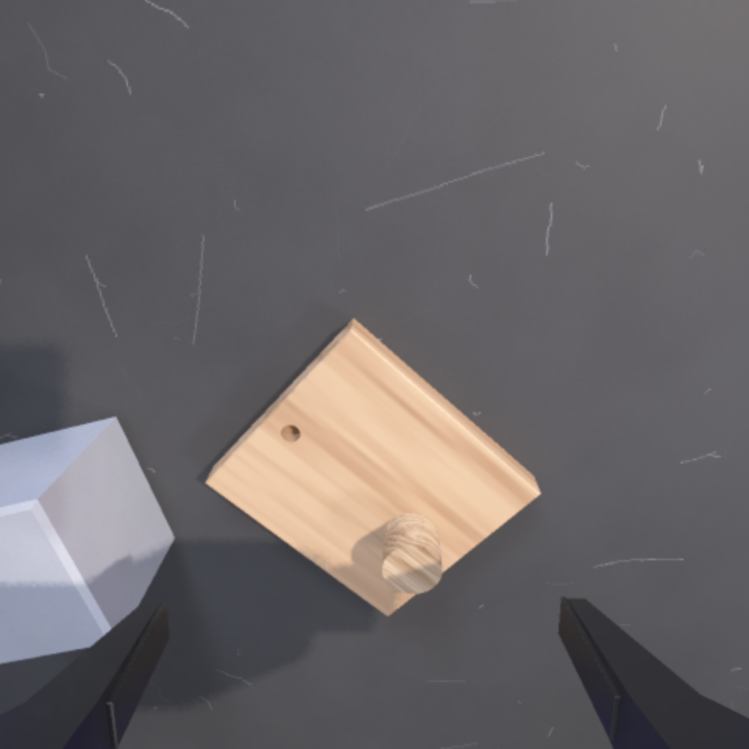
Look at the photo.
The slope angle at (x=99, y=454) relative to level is 90 deg.
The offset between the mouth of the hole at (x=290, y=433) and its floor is 0.005 metres.
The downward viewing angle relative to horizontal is 67 deg.
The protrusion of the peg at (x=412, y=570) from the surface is 0.015 metres.
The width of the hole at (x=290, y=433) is 0.005 metres.
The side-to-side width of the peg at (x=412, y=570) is 0.016 metres.
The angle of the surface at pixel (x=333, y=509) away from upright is 90 deg.
